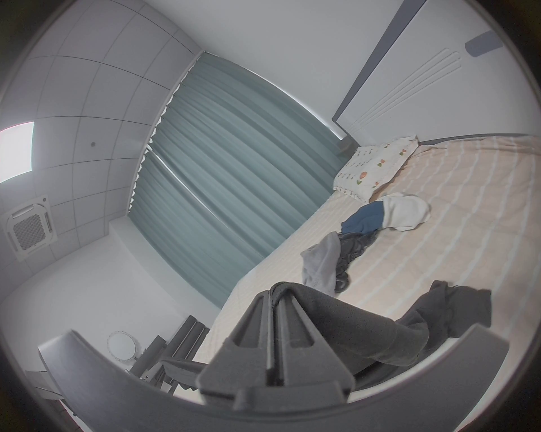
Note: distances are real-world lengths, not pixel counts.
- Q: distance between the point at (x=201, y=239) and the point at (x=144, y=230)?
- 1.45 m
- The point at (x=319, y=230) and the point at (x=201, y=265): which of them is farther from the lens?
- the point at (x=201, y=265)
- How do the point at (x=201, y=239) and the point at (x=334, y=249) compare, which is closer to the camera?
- the point at (x=334, y=249)
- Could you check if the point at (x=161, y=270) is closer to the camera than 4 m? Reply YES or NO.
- YES
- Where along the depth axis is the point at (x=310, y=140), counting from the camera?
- 1.43 m
